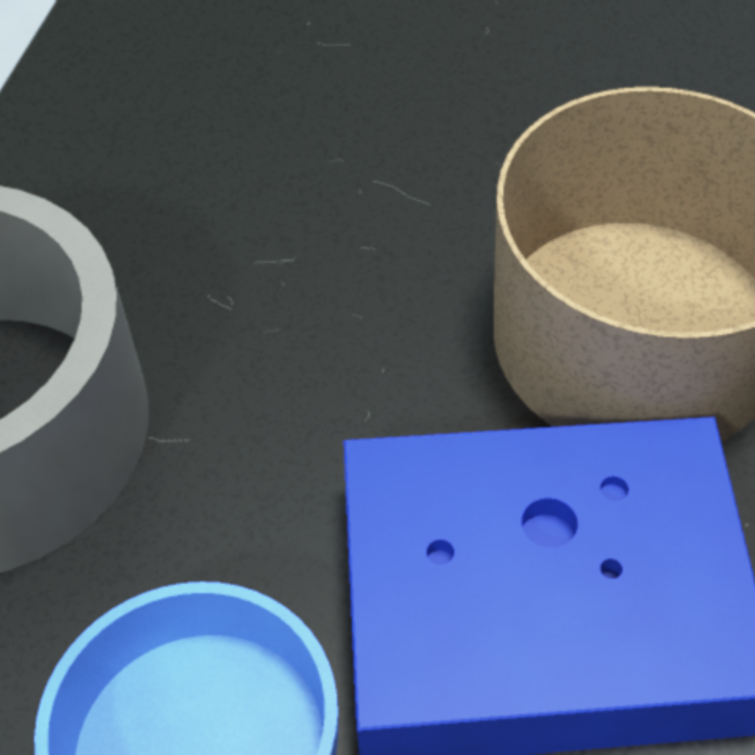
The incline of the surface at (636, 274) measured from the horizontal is 0°.
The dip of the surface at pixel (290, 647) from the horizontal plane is 86°.
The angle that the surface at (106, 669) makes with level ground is 82°.
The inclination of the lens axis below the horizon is 54°.
